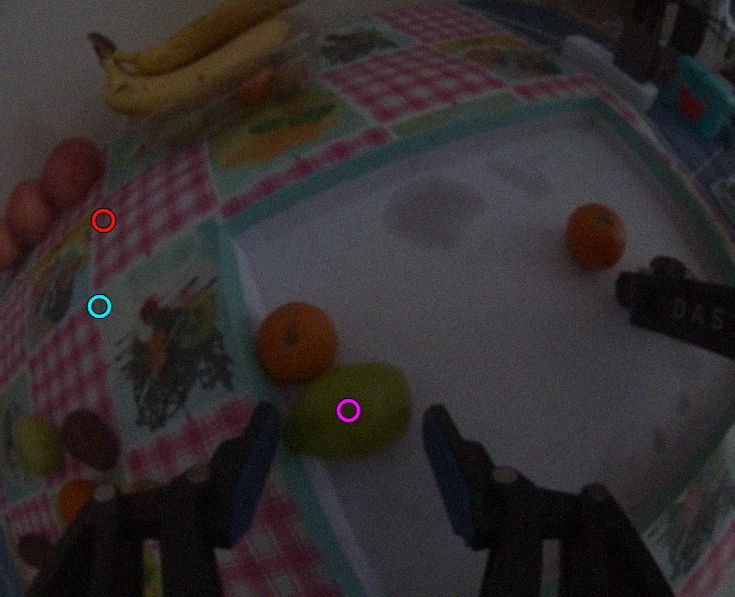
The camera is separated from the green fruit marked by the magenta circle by 4 inches.
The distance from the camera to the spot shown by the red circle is 9 inches.
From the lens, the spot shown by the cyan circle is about 7 inches away.
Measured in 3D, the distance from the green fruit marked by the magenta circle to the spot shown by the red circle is 11 inches.
